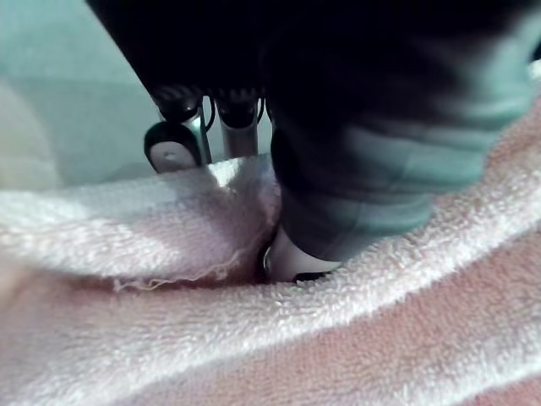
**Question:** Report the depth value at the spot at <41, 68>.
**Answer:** about 16.0 cm

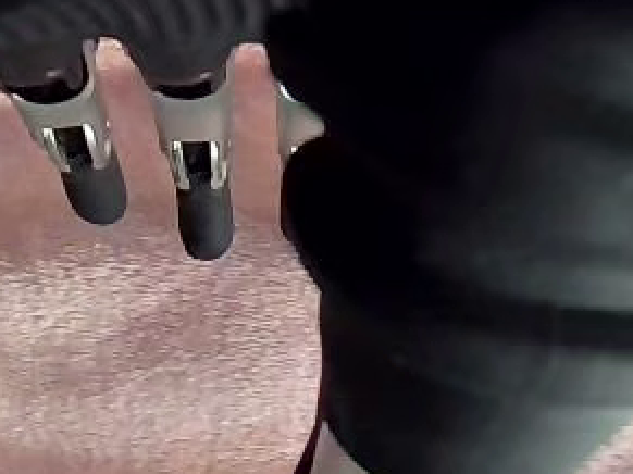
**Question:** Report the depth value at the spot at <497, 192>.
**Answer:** about 6.1 cm

